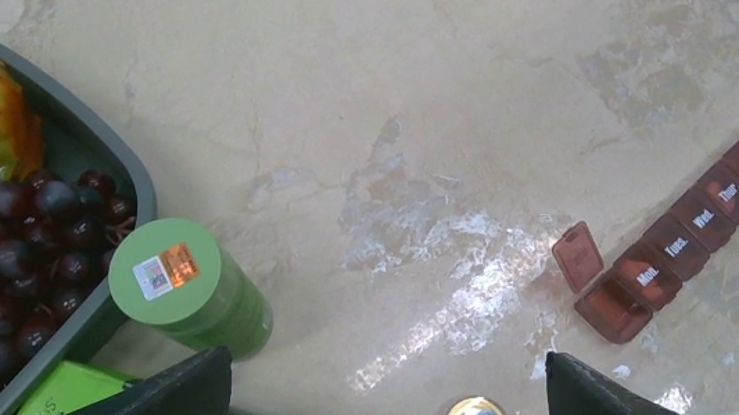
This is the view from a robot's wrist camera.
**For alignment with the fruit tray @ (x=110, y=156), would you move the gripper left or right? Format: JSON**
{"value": "left"}

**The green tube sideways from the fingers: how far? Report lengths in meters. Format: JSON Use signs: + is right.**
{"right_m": -0.10}

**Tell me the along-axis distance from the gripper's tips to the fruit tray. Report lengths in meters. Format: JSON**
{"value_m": 0.18}

